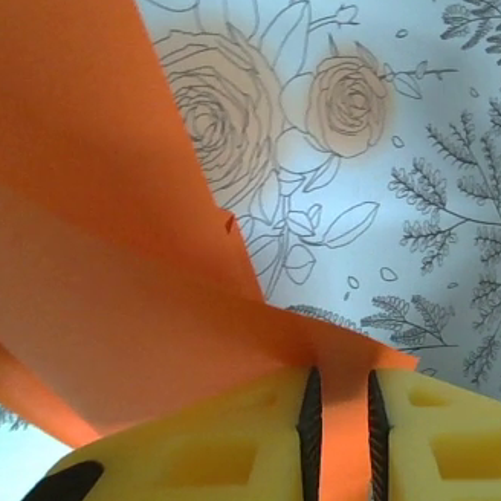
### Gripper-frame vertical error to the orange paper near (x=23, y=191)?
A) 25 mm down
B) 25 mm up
B) 25 mm up

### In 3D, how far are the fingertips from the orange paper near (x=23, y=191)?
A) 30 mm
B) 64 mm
B) 64 mm

